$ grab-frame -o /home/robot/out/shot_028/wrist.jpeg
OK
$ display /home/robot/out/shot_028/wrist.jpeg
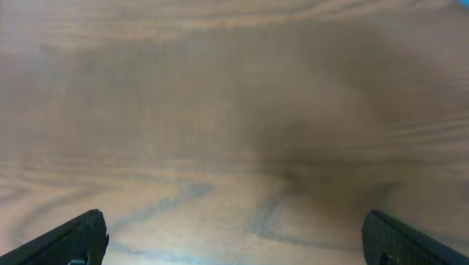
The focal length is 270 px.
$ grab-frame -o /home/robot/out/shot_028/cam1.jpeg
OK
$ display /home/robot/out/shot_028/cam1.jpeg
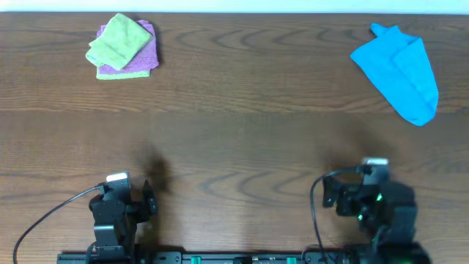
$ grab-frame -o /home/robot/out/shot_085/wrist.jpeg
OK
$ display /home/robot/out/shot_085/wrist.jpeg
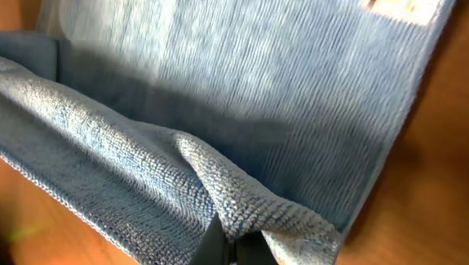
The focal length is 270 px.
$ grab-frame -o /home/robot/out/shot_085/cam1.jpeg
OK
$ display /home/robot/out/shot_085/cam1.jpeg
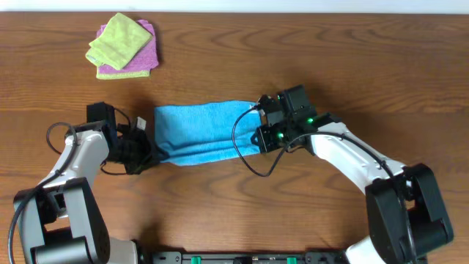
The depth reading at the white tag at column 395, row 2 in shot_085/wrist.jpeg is 12cm.
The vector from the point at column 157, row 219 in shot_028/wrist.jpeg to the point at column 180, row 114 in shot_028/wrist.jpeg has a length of 11cm.
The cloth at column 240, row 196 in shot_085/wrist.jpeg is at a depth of 9cm.
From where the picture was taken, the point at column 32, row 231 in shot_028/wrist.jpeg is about 25cm away.
